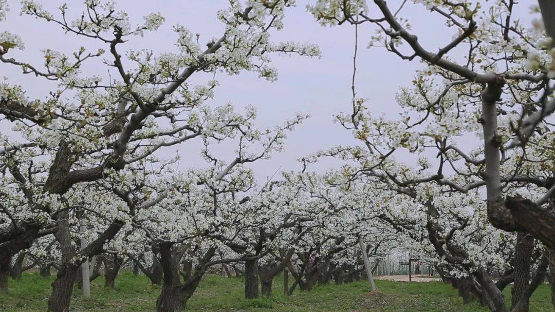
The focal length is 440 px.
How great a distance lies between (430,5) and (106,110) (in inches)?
193

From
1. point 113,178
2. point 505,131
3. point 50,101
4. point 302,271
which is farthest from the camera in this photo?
point 302,271

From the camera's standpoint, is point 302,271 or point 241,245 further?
point 302,271

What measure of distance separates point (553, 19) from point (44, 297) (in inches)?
683

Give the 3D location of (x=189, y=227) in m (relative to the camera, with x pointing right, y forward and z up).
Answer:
(-2.09, 10.61, -1.71)

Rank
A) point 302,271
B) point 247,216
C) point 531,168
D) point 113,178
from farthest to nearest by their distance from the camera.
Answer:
1. point 302,271
2. point 247,216
3. point 113,178
4. point 531,168

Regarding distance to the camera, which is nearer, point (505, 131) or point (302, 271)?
point (505, 131)

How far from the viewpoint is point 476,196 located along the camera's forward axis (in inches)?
430

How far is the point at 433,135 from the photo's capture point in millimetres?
3521

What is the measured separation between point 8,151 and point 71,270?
290cm

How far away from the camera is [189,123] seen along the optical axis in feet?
23.5

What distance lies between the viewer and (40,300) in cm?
1452

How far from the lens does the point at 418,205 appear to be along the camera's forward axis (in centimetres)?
1276

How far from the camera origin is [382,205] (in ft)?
43.3

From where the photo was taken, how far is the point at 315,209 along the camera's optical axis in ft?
46.8

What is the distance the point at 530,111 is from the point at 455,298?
12478 millimetres

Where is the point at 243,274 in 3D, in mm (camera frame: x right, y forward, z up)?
(-2575, 33500, -8963)

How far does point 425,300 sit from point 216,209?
37.4ft

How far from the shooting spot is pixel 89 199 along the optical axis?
392 inches

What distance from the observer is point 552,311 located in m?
13.9

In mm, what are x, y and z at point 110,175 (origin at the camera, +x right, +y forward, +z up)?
(-2811, 7473, -324)

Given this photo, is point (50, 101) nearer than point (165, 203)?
Yes

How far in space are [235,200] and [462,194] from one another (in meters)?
6.45
